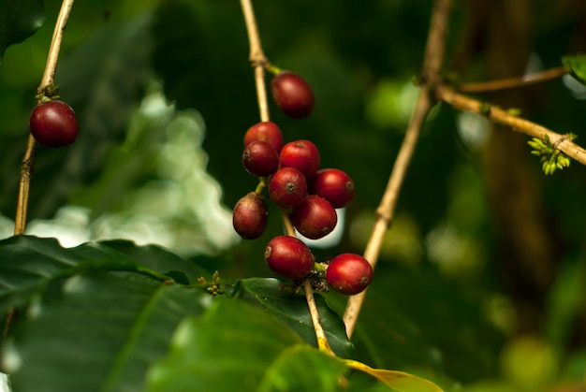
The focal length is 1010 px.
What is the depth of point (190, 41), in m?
0.541
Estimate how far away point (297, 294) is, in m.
0.314
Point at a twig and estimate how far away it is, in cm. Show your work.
Pixel: (513, 81)
Endpoints: (456, 89), (566, 72)
Span in the image = √((566 - 456)² + (89 - 72)²) = 111 px
Physical span ≈ 4.8 cm
Distance from the camera = focal length × physical span / span in the image = 1010 × 4.8 / 111 = 43.7 cm
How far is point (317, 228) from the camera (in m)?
0.315
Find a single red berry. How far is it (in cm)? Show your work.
Pixel: (53, 123)
Endpoints: (33, 109), (75, 138)
Span in the image = √((75 - 33)² + (138 - 109)²) = 51 px
Physical span ≈ 1.6 cm
Distance from the camera = focal length × physical span / span in the image = 1010 × 1.6 / 51 = 31.7 cm
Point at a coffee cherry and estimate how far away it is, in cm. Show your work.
Pixel: (349, 273)
Endpoints: (326, 273), (372, 274)
Span in the image = √((372 - 326)² + (274 - 273)²) = 46 px
Physical span ≈ 1.4 cm
Distance from the camera = focal length × physical span / span in the image = 1010 × 1.4 / 46 = 30.7 cm
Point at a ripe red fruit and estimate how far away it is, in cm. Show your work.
Pixel: (289, 256)
Endpoints: (267, 245), (312, 268)
Span in the image = √((312 - 267)² + (268 - 245)²) = 51 px
Physical span ≈ 1.5 cm
Distance from the camera = focal length × physical span / span in the image = 1010 × 1.5 / 51 = 29.7 cm
